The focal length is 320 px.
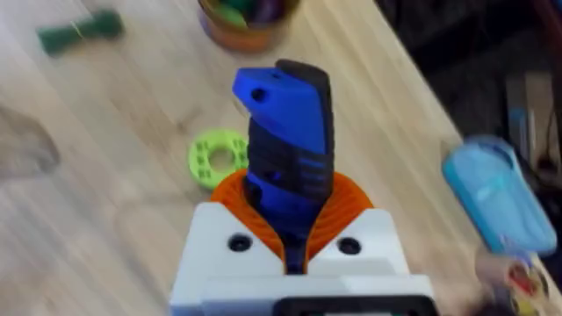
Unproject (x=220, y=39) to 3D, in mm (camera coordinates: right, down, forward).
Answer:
(-90, -161, 450)

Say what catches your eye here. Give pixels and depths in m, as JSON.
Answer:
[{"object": "screwdriver", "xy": [285, 145], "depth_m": 0.148}]

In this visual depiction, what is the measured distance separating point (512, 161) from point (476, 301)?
271 millimetres

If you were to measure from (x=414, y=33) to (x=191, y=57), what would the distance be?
1.411m

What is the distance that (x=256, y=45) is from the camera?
1.507 feet

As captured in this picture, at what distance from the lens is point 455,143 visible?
23.15 inches

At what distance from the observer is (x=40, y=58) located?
406 mm

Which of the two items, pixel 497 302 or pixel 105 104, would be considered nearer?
pixel 105 104

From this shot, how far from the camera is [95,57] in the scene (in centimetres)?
42.5

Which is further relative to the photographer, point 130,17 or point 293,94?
point 130,17

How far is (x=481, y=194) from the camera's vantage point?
20.93 inches

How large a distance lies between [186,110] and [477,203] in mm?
505

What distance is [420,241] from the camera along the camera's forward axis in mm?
555

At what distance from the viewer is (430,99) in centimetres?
57.8

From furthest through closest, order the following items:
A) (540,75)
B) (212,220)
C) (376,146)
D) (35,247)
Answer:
(540,75)
(376,146)
(35,247)
(212,220)

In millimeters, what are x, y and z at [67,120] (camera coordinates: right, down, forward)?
(-278, -42, 409)

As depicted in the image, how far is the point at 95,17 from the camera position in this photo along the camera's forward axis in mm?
406

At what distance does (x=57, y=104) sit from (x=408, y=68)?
0.541 m
